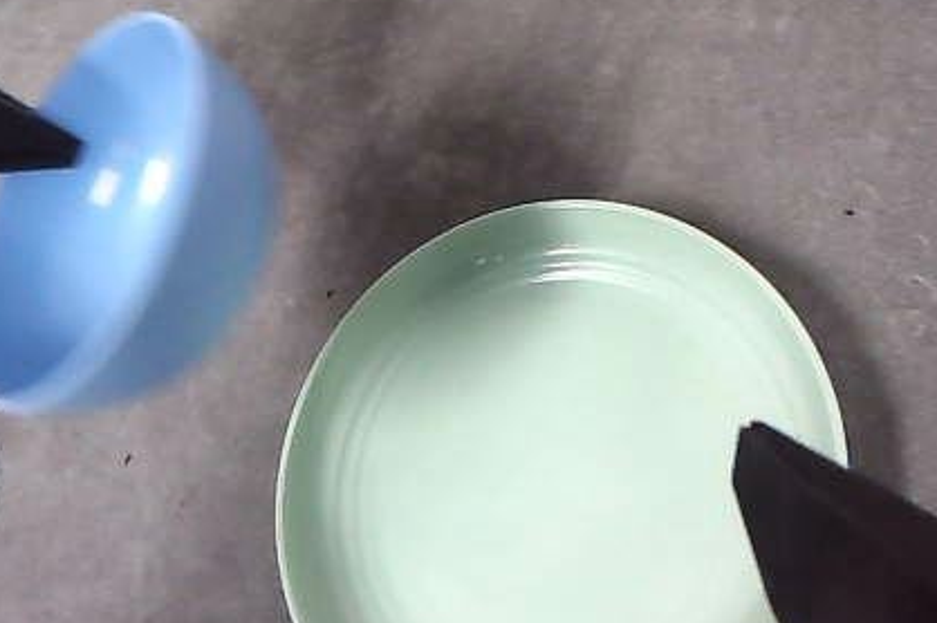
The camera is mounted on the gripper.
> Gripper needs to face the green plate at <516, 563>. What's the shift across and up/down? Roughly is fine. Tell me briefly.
About 5 cm right and 16 cm down.
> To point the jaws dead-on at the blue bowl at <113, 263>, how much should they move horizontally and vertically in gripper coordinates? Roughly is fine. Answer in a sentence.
It's 10 cm left and 10 cm down.
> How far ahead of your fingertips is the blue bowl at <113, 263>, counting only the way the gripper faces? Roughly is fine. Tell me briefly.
28 cm ahead.
